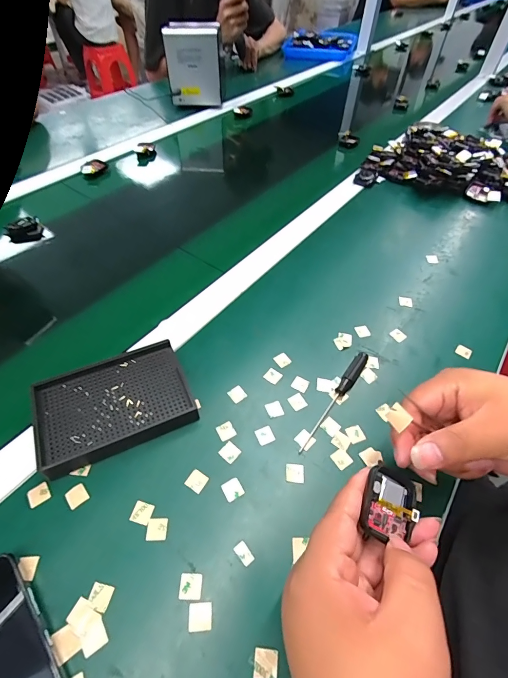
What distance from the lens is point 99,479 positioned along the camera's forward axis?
29.0cm

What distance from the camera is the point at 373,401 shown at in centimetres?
34.7

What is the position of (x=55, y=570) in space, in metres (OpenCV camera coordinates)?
(-0.148, 0.173, 0.251)

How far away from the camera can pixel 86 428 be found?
0.994ft

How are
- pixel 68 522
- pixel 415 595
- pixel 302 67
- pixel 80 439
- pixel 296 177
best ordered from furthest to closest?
pixel 302 67 → pixel 296 177 → pixel 80 439 → pixel 68 522 → pixel 415 595

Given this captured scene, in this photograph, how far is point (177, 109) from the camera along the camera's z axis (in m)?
0.85

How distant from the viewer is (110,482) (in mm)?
289

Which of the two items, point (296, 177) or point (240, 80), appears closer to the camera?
point (296, 177)

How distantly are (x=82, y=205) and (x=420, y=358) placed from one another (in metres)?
0.61

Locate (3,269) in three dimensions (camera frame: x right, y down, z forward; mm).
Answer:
(-643, -179, 860)

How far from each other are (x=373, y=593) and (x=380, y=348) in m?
0.25

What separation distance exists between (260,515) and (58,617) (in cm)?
15.6

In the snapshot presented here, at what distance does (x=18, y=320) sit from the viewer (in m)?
0.93

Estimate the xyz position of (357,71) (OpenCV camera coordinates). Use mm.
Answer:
(343, -889, 1113)

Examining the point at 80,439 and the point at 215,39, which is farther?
the point at 215,39

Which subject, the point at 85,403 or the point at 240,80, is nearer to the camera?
the point at 85,403

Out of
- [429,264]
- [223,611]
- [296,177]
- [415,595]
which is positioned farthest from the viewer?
[296,177]

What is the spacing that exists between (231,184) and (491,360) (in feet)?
4.07

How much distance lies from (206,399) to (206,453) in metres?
0.06

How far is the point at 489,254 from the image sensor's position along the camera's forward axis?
0.51 metres

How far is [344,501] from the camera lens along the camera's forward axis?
20.6cm

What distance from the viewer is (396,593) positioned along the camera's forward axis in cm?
16.2

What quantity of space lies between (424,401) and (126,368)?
274 millimetres
